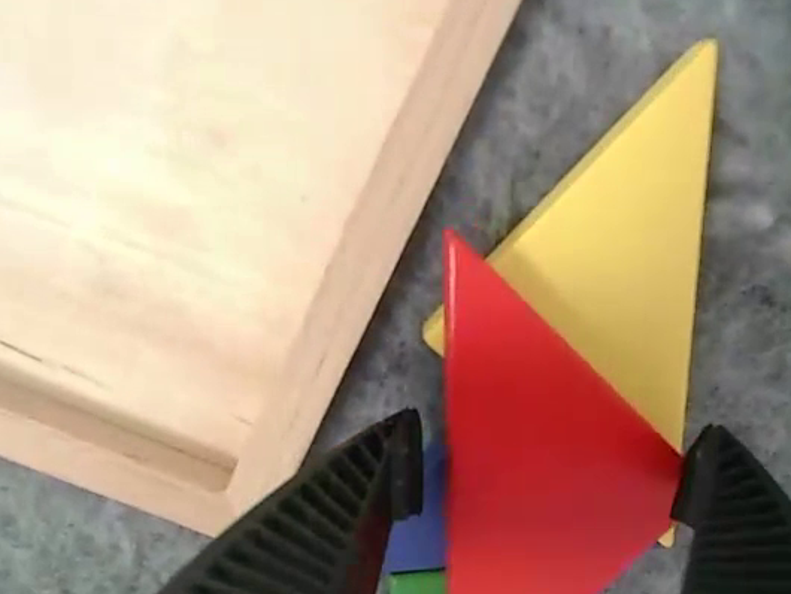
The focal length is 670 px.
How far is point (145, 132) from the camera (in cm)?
11.8
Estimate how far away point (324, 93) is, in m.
0.118
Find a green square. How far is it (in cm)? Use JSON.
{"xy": [418, 593], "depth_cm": 13.8}
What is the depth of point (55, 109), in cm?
11.6
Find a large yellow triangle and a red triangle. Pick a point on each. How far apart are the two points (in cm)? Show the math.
Large yellow triangle: pixel (605, 257), depth ≈ 12.1 cm
Red triangle: pixel (564, 481), depth ≈ 12.3 cm
Offset across the image ≈ 4.1 cm
Depth offset = 12.3 − 12.1 = 0.2 cm
Total distance = √(offset across the image² + depth offset²) = √(4.1² + 0.2²) = 4.1 cm
